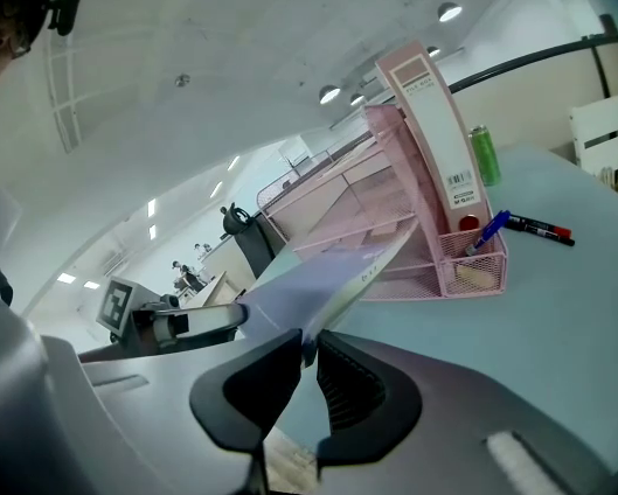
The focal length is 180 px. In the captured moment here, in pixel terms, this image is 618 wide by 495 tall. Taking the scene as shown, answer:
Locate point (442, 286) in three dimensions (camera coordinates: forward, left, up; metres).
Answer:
(0.214, -0.192, -0.057)

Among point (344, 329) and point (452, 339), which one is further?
point (344, 329)

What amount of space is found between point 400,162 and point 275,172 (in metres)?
5.35

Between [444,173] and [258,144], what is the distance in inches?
159.56

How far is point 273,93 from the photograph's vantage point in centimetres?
309.9

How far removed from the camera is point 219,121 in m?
2.49

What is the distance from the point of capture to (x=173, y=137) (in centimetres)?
197.9

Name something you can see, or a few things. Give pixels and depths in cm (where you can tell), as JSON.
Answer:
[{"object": "notebook", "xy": [328, 281]}, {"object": "organizer", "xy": [404, 216], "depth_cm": 18.6}]

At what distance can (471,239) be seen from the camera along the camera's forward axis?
0.20 meters

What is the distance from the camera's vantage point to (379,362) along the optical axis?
2.54 inches

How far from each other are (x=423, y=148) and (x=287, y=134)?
4785 mm

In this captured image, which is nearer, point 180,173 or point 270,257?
point 270,257

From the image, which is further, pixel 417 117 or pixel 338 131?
pixel 338 131

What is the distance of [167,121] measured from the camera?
6.049 feet

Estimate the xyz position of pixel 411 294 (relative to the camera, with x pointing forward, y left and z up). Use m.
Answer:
(0.273, -0.177, -0.082)

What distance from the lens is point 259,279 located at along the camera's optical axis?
822 millimetres

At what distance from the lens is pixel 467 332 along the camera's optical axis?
16.8 cm

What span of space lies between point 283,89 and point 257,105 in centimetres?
89.5
